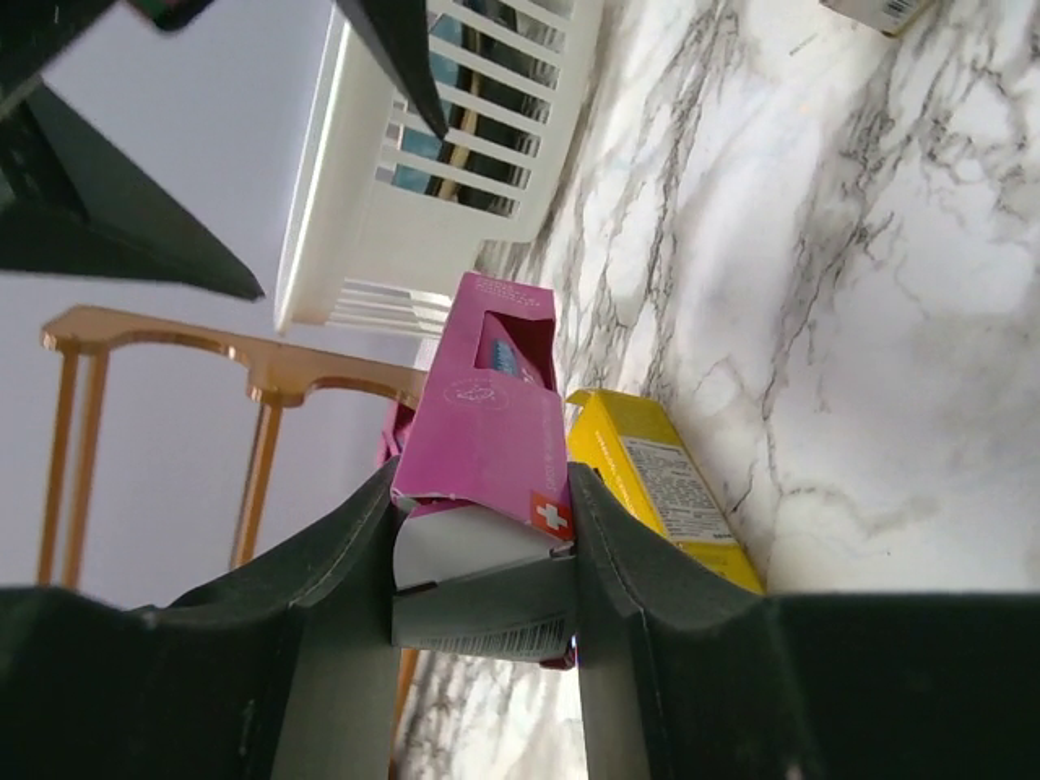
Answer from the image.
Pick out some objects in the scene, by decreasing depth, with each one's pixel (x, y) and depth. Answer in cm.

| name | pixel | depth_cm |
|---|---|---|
| wooden chair | [281, 377] | 47.3 |
| white plastic basket | [361, 249] | 41.2 |
| yellow box | [631, 442] | 26.2 |
| small cardboard box | [483, 559] | 11.2 |

